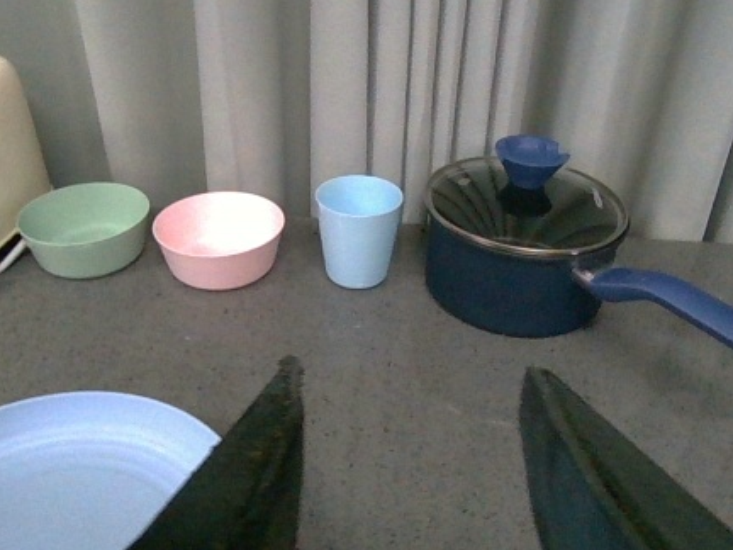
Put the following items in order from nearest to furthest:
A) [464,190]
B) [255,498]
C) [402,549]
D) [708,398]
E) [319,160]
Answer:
[255,498] → [402,549] → [708,398] → [464,190] → [319,160]

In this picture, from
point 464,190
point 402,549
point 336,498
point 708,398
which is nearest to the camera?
point 402,549

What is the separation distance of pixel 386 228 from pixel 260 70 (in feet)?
0.626

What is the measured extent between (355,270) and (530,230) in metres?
0.150

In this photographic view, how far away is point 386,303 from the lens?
583 mm

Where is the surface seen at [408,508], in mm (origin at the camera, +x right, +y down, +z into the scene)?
(24, 137, 406)

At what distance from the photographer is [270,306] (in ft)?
1.885

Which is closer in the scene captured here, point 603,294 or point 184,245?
point 603,294

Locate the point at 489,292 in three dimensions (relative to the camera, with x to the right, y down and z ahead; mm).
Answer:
(96, 13, 537)

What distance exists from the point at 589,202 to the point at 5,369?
491 millimetres

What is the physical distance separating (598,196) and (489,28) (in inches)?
6.91

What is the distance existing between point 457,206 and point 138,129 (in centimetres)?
33.2

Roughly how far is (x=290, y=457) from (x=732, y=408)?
495mm

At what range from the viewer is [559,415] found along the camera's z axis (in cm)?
8.8

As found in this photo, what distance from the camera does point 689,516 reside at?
72mm

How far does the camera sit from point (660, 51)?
60.7 centimetres

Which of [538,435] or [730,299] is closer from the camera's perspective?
[538,435]

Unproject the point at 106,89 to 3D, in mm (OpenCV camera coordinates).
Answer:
(-251, -179, 634)

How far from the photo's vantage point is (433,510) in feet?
1.331

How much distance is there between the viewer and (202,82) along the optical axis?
616 mm

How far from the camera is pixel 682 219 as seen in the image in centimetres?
67.5

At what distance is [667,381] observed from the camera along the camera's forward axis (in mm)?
513

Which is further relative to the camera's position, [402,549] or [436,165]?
[436,165]
